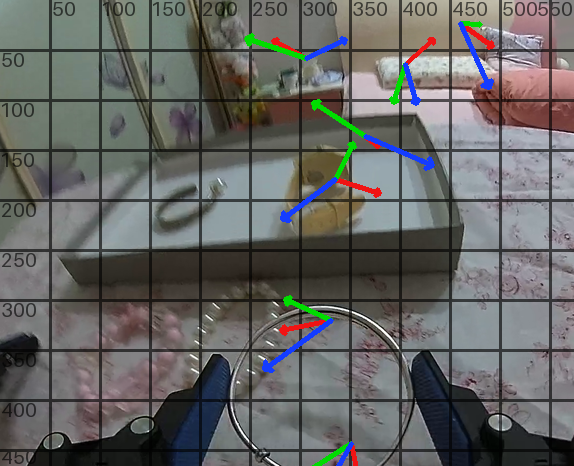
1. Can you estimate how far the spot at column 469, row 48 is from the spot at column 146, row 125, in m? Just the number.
1.933
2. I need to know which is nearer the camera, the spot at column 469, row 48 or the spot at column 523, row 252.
spot at column 523, row 252
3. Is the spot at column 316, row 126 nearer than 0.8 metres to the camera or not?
Yes.
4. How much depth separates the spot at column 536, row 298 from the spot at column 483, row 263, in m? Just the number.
0.033
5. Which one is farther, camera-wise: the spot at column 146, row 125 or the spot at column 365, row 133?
spot at column 146, row 125
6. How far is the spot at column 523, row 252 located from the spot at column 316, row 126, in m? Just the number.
0.252
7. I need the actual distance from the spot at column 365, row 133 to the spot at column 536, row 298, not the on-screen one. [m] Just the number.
0.250
